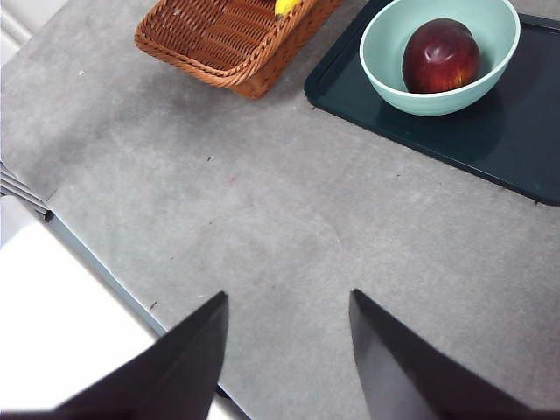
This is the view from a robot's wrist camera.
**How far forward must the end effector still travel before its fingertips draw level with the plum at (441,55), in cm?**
22.2

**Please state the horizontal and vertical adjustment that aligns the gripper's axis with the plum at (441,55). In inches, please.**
4.6 right / 2.8 up

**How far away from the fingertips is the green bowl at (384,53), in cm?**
30.3

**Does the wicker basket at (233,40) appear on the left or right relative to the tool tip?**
left

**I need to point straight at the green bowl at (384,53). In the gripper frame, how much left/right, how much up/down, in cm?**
8.8 right / 7.3 up

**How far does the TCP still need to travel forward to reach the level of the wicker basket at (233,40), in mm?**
414

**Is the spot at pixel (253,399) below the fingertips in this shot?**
yes

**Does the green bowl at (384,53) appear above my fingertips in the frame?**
yes

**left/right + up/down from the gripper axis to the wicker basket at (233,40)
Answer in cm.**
6.5 left / 8.9 up

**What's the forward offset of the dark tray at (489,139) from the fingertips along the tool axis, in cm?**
21.8

